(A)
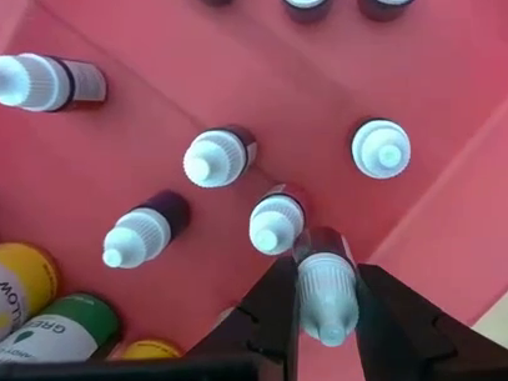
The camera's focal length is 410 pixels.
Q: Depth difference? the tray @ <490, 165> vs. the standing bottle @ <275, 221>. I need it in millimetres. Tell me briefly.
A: Depth difference is 25mm.
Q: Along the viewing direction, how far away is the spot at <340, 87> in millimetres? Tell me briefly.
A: The camera is 151mm from the spot at <340, 87>.
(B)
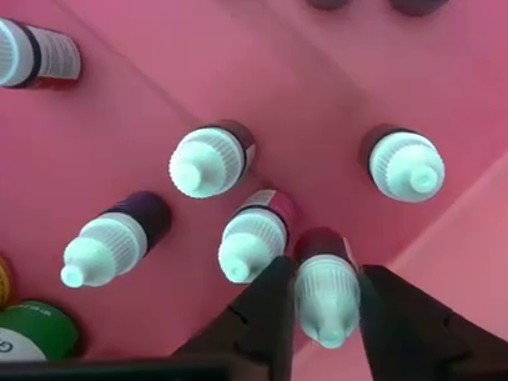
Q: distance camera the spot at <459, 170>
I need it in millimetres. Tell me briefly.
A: Approximately 131mm.
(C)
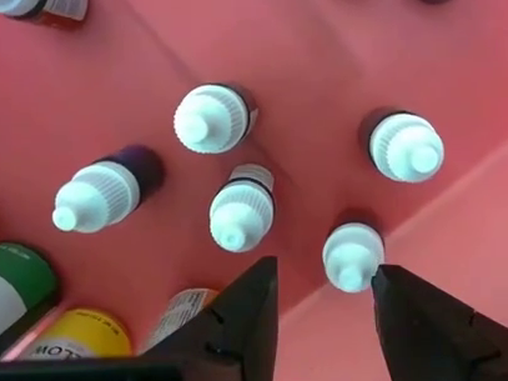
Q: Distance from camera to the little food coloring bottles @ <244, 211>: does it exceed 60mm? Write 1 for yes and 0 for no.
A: 1
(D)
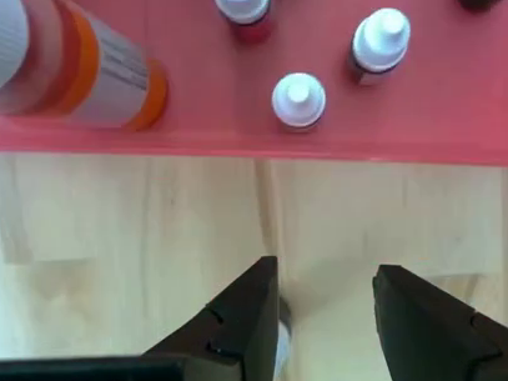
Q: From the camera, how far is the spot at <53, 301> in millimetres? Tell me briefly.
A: It's about 188mm away.
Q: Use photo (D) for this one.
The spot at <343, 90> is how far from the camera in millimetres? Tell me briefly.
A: Close to 165mm.
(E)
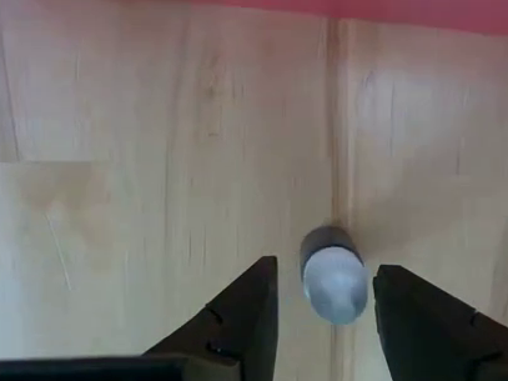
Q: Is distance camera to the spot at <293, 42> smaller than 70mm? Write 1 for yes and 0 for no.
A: 0
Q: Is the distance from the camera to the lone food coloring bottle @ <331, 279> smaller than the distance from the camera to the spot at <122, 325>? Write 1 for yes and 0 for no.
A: 1
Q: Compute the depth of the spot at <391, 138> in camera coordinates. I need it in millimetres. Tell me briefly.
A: Roughly 130mm.
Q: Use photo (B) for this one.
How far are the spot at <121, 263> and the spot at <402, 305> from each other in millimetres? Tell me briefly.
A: Around 75mm.
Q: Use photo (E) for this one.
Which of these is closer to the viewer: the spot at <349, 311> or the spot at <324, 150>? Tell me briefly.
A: The spot at <349, 311> is closest.
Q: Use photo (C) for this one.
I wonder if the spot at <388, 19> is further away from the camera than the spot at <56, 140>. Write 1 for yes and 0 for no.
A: 0
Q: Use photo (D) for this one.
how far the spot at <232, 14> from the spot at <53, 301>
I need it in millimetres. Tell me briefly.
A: I'd say 146mm.
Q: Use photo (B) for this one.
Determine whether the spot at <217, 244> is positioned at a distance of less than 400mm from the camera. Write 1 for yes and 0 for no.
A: 1
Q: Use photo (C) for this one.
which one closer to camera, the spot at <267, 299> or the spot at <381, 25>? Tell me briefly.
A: It's the spot at <267, 299>.
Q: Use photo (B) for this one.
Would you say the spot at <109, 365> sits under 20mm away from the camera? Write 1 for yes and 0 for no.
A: 0
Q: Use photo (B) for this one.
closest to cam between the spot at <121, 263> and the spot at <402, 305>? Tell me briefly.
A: The spot at <402, 305> is in front.
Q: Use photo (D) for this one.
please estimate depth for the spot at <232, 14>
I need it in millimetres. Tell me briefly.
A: Somewhere near 136mm.
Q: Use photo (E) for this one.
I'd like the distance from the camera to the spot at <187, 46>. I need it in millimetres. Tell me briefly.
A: The spot at <187, 46> sits about 133mm away.
